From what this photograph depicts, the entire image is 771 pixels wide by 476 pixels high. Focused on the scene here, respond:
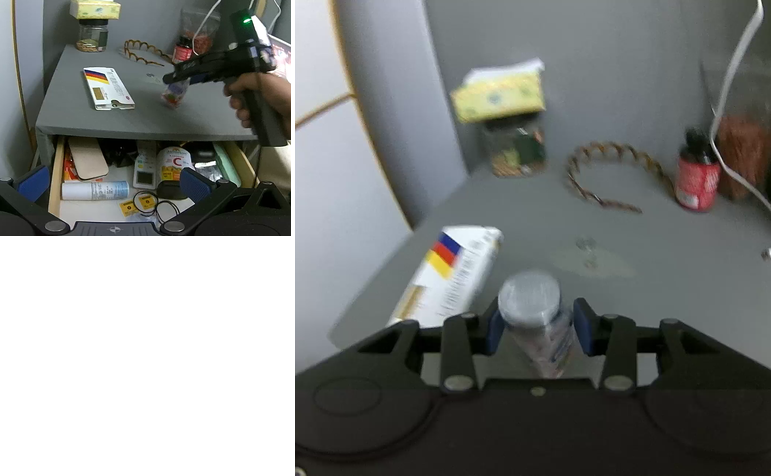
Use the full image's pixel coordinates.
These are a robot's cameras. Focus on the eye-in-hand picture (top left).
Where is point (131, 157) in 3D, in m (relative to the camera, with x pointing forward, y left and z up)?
(0.417, 0.030, -0.083)

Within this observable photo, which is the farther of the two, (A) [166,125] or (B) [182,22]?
(B) [182,22]

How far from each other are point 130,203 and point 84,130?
0.570 ft

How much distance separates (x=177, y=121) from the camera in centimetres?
34.2

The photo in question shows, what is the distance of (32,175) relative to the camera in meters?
0.099

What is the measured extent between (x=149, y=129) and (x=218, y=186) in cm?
22.0

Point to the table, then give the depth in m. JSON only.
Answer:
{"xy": [143, 115], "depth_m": 0.338}

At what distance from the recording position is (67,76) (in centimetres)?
40.9

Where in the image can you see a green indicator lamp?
[246, 20]

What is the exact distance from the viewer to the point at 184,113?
367mm

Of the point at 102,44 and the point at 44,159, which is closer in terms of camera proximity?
the point at 44,159

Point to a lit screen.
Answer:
(289,63)

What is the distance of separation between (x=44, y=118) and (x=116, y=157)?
0.172m

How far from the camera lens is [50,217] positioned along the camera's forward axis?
0.198 feet

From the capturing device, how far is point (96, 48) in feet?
1.822

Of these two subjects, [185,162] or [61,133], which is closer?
[61,133]

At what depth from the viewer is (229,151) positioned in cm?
47.6

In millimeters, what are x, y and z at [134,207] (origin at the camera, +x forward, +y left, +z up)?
(353, 18, -169)

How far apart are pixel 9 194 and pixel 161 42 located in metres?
0.678

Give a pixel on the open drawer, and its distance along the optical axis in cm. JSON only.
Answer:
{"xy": [56, 171], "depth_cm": 31.4}

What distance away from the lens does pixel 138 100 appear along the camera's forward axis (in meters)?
0.377

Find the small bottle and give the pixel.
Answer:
[175,94]
